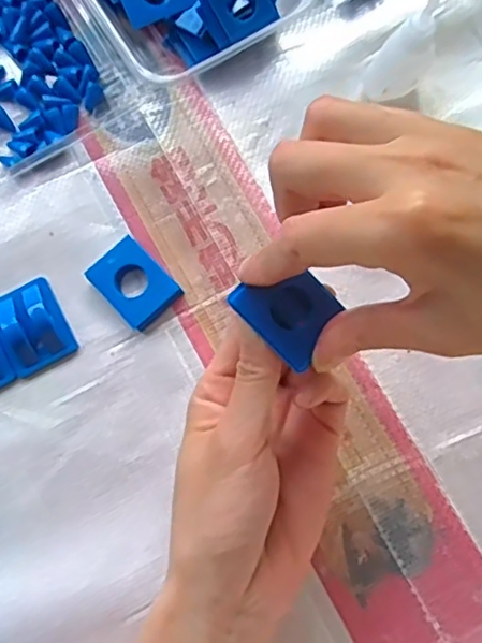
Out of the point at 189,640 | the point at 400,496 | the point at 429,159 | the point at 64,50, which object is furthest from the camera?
the point at 64,50

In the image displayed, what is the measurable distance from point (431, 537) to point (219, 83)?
269mm

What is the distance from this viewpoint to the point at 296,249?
0.754 feet

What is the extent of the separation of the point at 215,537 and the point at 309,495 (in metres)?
0.05

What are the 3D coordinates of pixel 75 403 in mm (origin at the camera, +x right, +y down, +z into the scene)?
(-85, 41, 348)

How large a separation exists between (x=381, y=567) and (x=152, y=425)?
0.431ft

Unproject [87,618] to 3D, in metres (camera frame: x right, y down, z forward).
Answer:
(-0.073, 0.141, 0.330)

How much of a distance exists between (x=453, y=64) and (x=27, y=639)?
0.38 m

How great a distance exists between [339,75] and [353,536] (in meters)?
0.25

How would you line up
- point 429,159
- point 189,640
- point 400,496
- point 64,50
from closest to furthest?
point 429,159 → point 189,640 → point 400,496 → point 64,50

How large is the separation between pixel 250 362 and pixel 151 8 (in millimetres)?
218

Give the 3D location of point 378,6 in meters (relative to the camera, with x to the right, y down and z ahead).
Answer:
(0.083, -0.191, 0.393)

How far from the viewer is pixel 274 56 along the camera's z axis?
1.257 feet

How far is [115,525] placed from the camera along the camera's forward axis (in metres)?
0.34

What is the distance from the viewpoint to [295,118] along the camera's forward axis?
37.3cm

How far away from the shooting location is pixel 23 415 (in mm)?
346

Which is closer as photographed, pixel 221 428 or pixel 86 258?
pixel 221 428

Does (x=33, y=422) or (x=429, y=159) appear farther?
(x=33, y=422)

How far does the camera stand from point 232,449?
275 millimetres

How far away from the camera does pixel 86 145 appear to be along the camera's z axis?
0.37m

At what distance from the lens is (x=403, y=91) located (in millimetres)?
380

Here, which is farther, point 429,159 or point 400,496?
point 400,496

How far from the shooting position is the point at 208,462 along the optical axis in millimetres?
279
